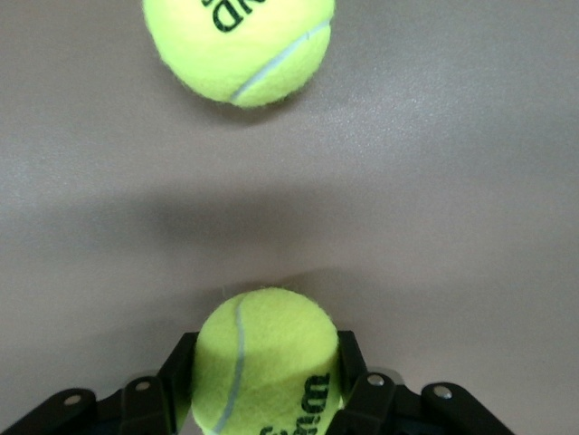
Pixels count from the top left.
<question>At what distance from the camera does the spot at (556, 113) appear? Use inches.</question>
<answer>about 6.2 inches</answer>
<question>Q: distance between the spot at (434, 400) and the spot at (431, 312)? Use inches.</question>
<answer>about 3.0 inches</answer>
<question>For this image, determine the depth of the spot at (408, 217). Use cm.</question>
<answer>about 16.6 centimeters</answer>
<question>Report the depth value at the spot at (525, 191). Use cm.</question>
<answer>about 16.3 centimeters</answer>
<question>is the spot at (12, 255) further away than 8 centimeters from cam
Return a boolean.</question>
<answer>true</answer>
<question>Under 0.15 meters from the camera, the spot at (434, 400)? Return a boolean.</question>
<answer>true</answer>
